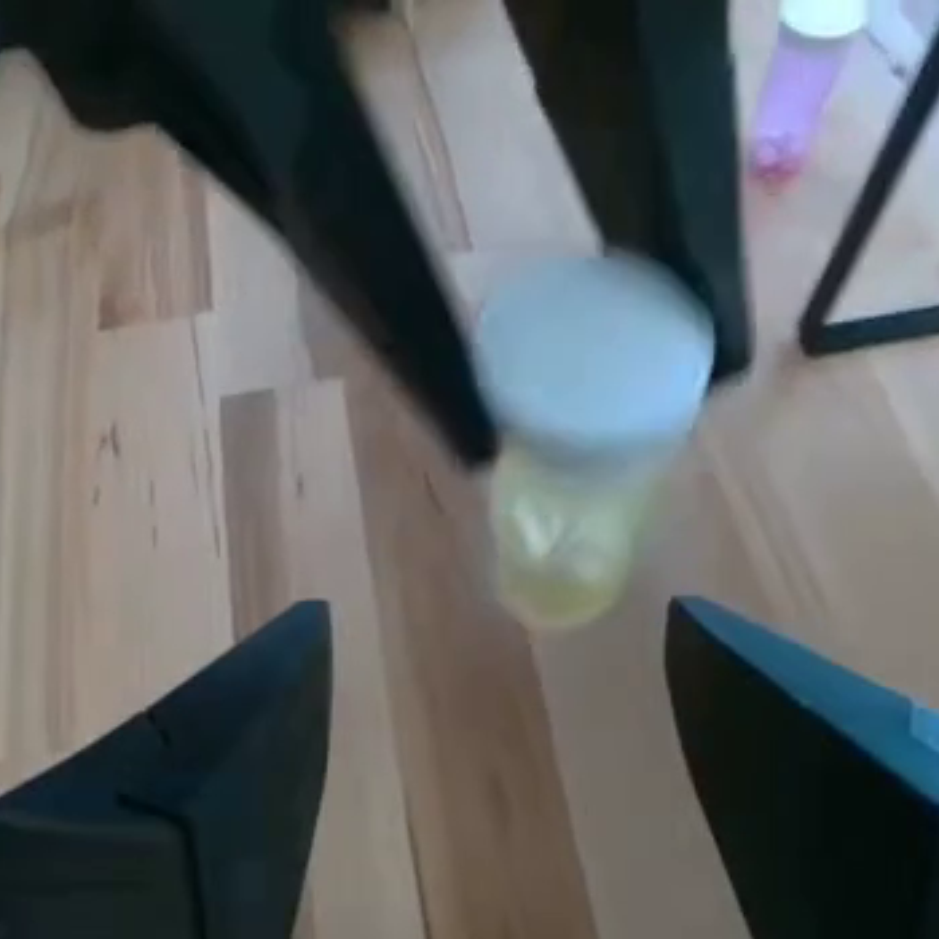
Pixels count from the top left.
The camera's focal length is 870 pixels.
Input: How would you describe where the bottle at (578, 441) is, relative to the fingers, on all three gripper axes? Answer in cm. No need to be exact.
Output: 1 cm right, 3 cm up and 0 cm back, gripper frame.
